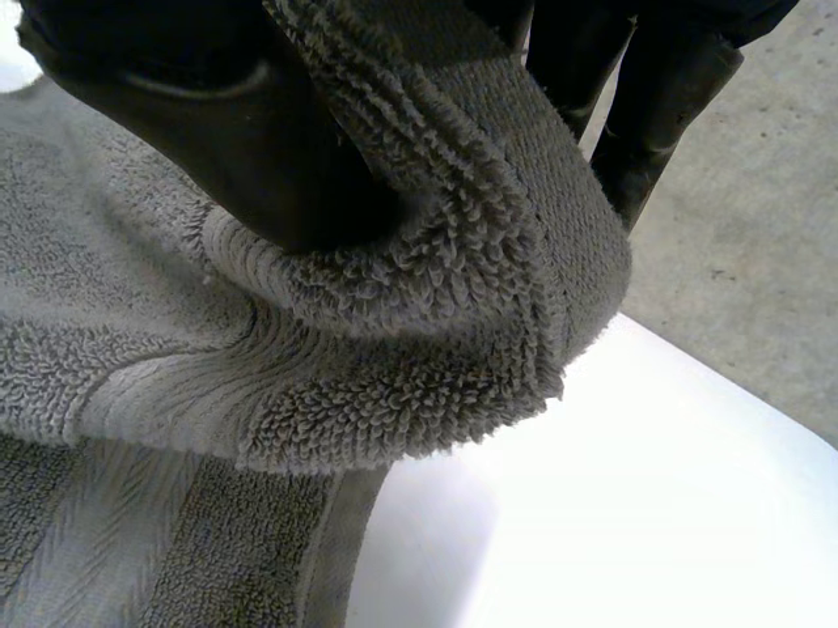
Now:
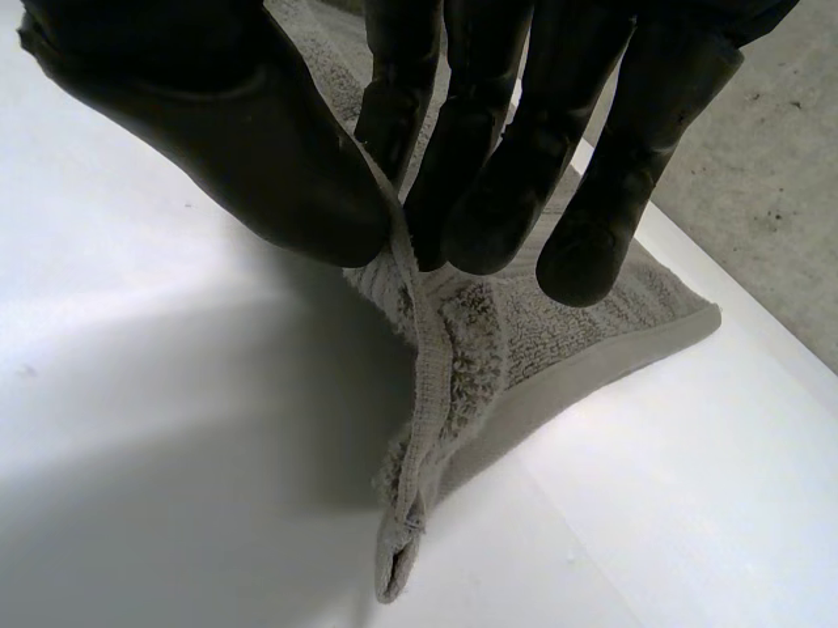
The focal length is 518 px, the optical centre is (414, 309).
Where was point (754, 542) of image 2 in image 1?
[589, 480]
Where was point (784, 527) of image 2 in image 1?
[610, 461]
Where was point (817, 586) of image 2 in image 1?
[638, 496]
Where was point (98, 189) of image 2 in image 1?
out of view
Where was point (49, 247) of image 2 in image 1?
out of view
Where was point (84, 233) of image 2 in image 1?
out of view
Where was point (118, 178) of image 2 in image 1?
out of view
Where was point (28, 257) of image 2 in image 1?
out of view
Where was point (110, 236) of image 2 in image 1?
out of view
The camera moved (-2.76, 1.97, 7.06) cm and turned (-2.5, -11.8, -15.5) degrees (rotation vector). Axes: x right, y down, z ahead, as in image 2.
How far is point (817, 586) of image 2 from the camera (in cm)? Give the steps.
Match in image 1: (638, 496)
Lens distortion: small
Without the rotation = (638, 496) rotated by (2.5, 11.8, 15.5) degrees = (708, 562)
Parallax in x = 708 - 817 = -109 px
Pixels from centre = 708 - 414 = 294 px
Depth = (focal length * move right - pixels from centre * move ahead) / parallax = (518 * (-2.76) - 294 * 7.06) / (-109) = (-1429.68 - 2075.64) / (-109) = -3505.32 / (-109) = 32.2 cm
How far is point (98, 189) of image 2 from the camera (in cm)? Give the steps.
Match in image 1: out of view, so can't triangulate
Depth: about 25.7 cm
